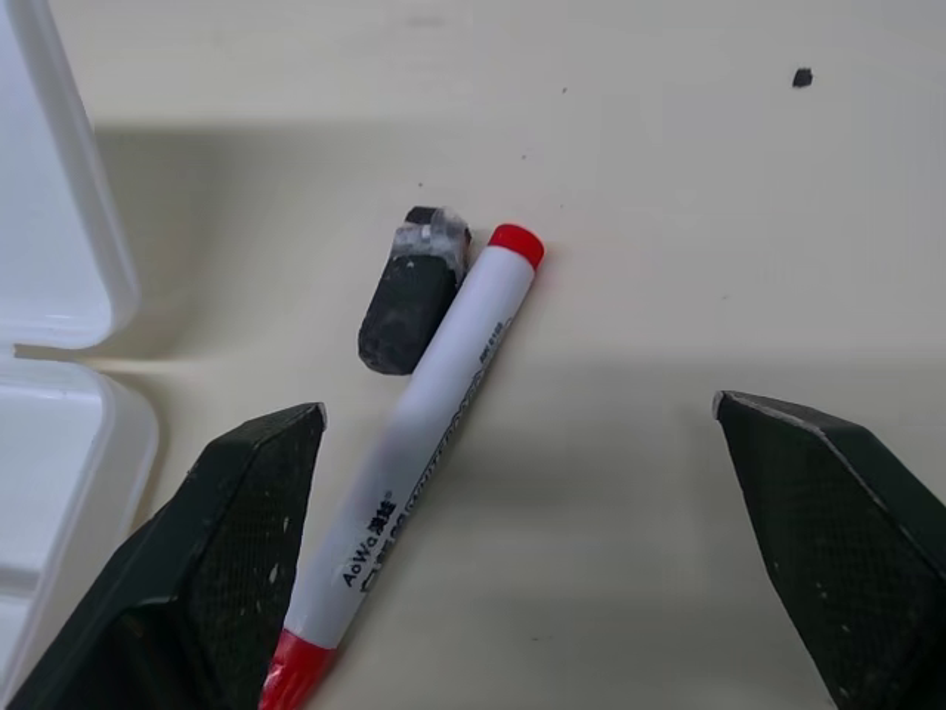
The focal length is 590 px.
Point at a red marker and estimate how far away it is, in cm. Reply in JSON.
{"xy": [336, 580], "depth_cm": 11.6}
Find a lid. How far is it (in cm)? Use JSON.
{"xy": [70, 292], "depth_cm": 13.4}
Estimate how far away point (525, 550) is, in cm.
11.7
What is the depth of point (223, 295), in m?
0.151
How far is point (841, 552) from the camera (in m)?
0.069
